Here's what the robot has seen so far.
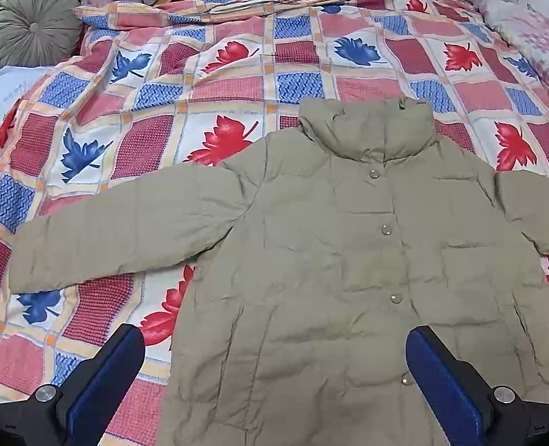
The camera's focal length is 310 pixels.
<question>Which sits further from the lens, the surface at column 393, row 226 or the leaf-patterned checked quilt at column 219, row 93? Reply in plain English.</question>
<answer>Between the leaf-patterned checked quilt at column 219, row 93 and the surface at column 393, row 226, the more distant from the lens is the leaf-patterned checked quilt at column 219, row 93.</answer>
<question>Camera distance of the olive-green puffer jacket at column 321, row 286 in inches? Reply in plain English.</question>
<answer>From the lens, the olive-green puffer jacket at column 321, row 286 is about 15.1 inches away.</answer>
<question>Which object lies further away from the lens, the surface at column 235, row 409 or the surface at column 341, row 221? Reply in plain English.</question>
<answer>As for the surface at column 235, row 409 and the surface at column 341, row 221, the farther away is the surface at column 341, row 221.</answer>
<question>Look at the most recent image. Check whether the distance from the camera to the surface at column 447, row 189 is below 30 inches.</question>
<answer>Yes.</answer>
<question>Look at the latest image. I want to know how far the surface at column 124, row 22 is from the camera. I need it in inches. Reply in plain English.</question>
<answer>From the lens, the surface at column 124, row 22 is about 27.7 inches away.</answer>
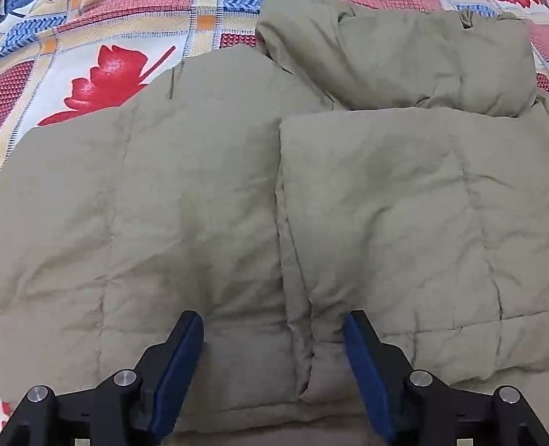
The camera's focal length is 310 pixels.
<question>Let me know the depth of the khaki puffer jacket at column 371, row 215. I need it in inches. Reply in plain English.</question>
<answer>The z-distance from the camera to the khaki puffer jacket at column 371, row 215 is 5.5 inches.</answer>
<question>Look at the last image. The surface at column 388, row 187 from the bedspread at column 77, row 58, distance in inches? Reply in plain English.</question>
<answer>The estimated distance from the bedspread at column 77, row 58 to the surface at column 388, row 187 is 11.8 inches.</answer>
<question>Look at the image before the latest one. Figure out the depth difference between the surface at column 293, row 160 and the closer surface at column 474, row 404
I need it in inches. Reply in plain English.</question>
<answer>The range offset of the surface at column 293, row 160 beyond the surface at column 474, row 404 is 16.9 inches.</answer>
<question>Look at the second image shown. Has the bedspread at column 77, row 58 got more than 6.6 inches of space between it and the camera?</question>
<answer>Yes.</answer>
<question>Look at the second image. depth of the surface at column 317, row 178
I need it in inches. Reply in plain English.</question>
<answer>The surface at column 317, row 178 is at a depth of 5.6 inches.</answer>
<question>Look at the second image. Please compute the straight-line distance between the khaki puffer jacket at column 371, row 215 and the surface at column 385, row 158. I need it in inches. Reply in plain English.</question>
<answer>Measured point to point, the khaki puffer jacket at column 371, row 215 and the surface at column 385, row 158 are 1.2 inches apart.</answer>
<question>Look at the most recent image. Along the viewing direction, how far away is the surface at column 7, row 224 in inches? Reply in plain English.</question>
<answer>Along the camera's viewing axis, the surface at column 7, row 224 is 5.2 inches out.</answer>
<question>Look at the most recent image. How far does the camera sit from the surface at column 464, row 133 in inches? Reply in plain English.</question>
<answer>From the lens, the surface at column 464, row 133 is about 6.2 inches away.</answer>
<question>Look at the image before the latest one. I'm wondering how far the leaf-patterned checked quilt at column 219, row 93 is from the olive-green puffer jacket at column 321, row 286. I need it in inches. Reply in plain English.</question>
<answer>The olive-green puffer jacket at column 321, row 286 and the leaf-patterned checked quilt at column 219, row 93 are 17.3 inches apart.</answer>
